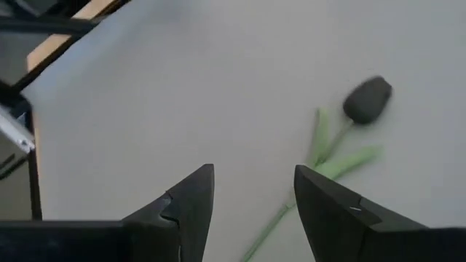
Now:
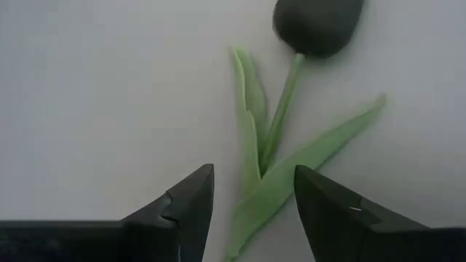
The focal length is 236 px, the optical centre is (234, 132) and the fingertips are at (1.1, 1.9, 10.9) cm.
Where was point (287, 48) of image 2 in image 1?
[345, 116]
